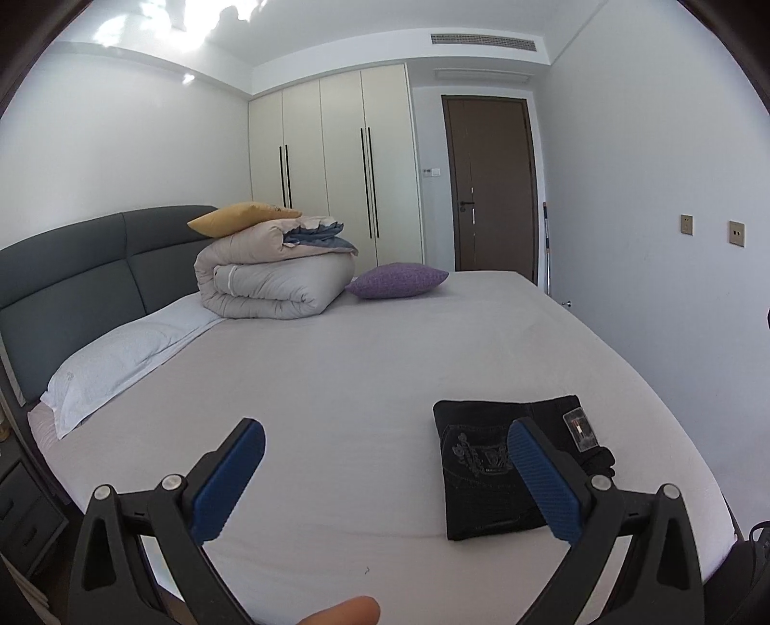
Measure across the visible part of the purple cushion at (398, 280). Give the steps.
True span ≈ 40.3 cm
Edge pixels: (348, 283), (446, 278)
Apparent span = √((446 - 348)² + (283 - 278)²) = 98 px
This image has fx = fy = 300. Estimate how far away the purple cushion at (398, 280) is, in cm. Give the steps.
Depth = focal length · true span / apparent span = 300 · 40.3 / 98 = 123.4 cm
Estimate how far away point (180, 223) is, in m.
1.318
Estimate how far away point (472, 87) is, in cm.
223.0
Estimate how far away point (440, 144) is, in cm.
253.9
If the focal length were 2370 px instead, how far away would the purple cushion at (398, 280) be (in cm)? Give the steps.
Depth = focal length · true span / apparent span = 2370 · 40.3 / 98 = 974.6 cm
